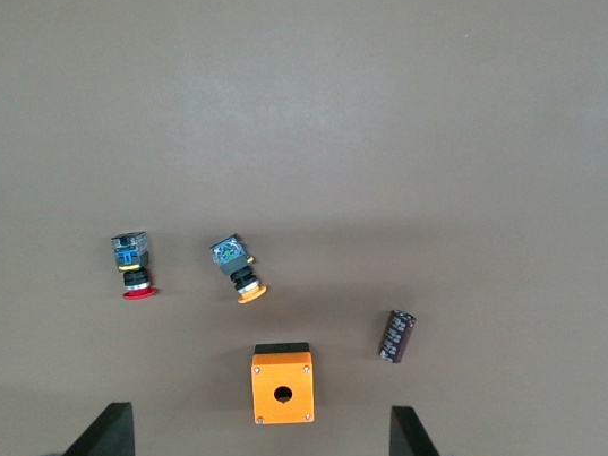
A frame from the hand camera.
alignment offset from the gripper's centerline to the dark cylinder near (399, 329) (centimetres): 14.5 right / 7.6 down
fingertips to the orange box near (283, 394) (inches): 15.7
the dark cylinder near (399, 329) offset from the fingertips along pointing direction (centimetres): 37.9
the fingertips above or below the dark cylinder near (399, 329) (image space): below
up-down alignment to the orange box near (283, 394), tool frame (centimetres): 15.5 down
